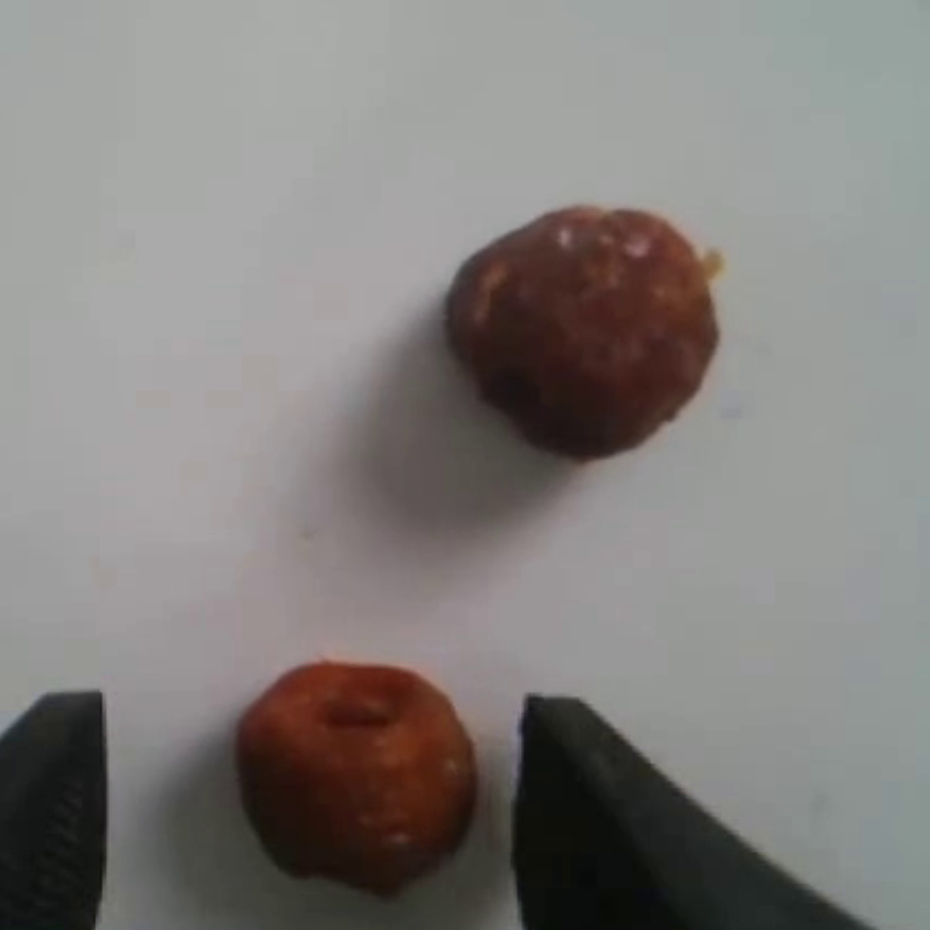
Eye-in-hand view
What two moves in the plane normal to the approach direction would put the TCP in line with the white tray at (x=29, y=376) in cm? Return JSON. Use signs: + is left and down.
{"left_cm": 3.5, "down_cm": -3.8}
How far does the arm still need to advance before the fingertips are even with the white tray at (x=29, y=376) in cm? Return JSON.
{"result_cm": 2.7}
